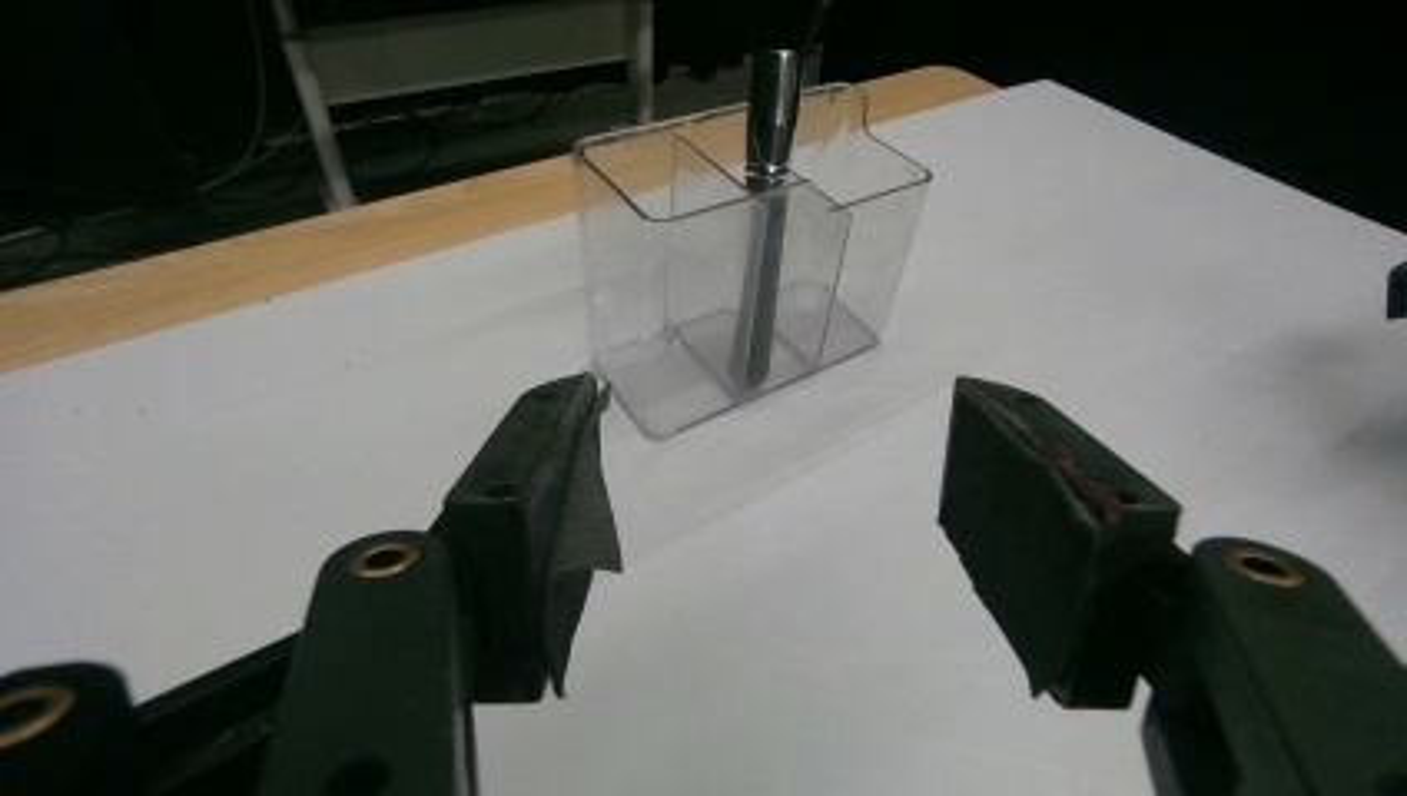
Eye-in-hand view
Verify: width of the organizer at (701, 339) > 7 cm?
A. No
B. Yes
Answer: B
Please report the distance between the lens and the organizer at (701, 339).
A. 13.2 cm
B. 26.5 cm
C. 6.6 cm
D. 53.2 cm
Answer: B
